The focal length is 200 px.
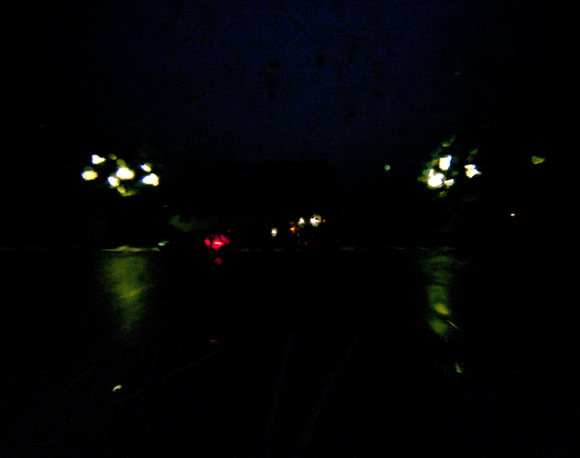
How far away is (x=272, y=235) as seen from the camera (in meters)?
19.8

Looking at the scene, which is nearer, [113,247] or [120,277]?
[120,277]

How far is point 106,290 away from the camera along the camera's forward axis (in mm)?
5613

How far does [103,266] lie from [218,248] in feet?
17.7

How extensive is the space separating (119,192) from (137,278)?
73.3 feet

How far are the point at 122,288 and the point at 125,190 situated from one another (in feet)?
76.7

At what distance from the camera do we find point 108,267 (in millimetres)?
8840

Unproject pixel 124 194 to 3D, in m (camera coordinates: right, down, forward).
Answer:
(-19.61, -4.34, 23.93)

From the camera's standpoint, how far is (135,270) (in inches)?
325

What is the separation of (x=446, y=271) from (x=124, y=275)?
12396mm

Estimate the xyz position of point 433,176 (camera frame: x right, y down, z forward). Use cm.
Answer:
(1920, -735, 2745)

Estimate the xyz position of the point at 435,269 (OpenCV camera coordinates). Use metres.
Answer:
(6.19, 1.64, 8.75)

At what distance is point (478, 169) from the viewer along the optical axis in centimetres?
1861

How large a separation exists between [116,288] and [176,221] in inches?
622

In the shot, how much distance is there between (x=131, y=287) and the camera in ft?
19.5

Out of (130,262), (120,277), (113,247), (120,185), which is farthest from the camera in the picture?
(120,185)

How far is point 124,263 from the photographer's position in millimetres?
9927

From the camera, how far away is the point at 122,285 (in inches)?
244

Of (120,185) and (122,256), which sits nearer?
(122,256)

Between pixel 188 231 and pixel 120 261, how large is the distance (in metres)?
9.79

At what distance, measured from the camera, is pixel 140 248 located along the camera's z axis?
700 inches

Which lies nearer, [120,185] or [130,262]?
[130,262]

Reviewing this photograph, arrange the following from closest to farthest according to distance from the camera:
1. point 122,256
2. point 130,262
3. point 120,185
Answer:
point 130,262, point 122,256, point 120,185
